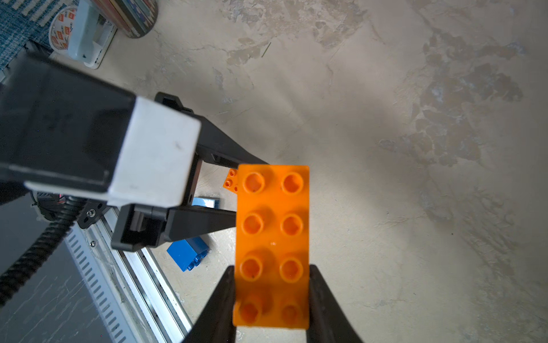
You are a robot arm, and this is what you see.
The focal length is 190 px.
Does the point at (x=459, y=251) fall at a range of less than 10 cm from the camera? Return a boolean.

false

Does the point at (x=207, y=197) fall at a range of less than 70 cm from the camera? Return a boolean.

true

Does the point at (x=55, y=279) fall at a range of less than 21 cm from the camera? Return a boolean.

false

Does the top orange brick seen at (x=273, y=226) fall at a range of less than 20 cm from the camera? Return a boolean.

true

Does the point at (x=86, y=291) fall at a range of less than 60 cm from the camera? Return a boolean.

true

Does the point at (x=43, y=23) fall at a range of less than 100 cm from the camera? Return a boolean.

true

